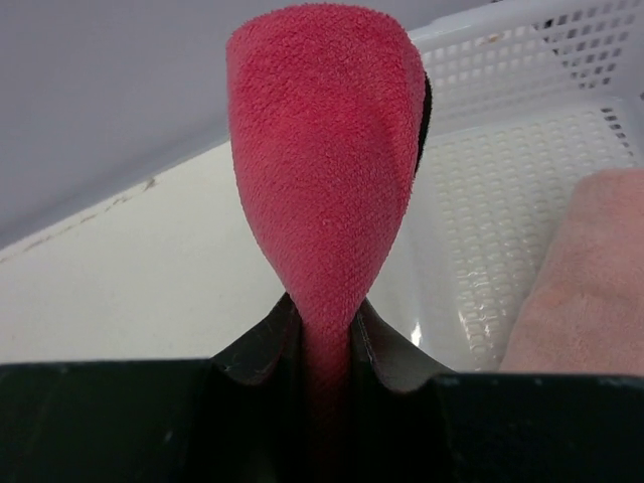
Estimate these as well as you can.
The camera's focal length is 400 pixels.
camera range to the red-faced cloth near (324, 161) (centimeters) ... 9.0
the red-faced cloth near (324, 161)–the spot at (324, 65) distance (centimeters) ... 2.2
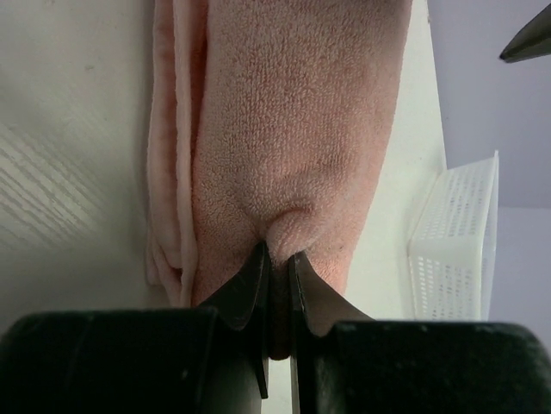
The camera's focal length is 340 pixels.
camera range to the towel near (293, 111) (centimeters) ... 12.4
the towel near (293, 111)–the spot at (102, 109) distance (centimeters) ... 7.9
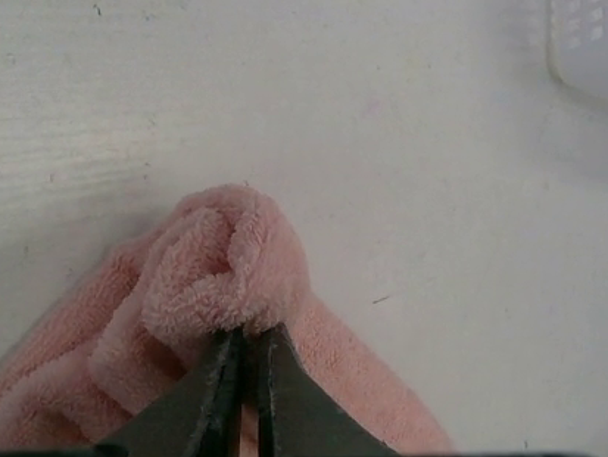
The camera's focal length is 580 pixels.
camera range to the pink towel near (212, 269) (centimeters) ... 14.7
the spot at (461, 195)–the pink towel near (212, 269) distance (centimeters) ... 17.8
